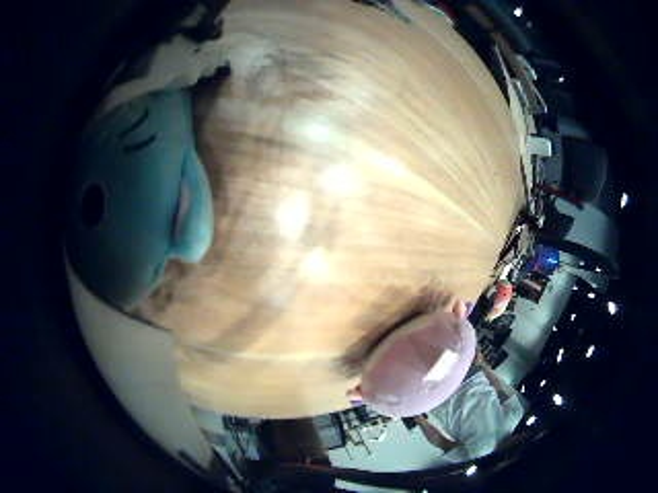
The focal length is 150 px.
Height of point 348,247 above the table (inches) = 0.0
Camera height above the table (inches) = 3.0
